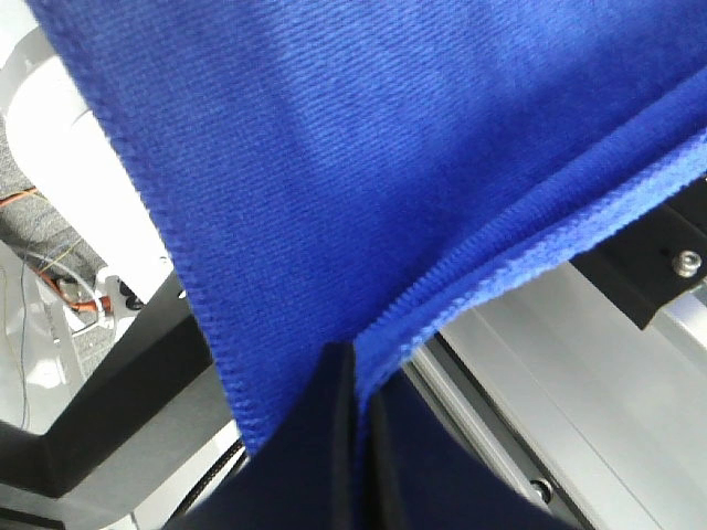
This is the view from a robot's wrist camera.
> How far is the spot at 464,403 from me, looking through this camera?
about 35.2 cm
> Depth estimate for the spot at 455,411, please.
about 35.6 cm
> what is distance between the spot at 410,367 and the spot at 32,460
about 22.9 cm
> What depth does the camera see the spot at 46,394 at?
about 90.0 cm
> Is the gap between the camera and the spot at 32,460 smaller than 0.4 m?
yes
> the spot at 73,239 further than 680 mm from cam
yes
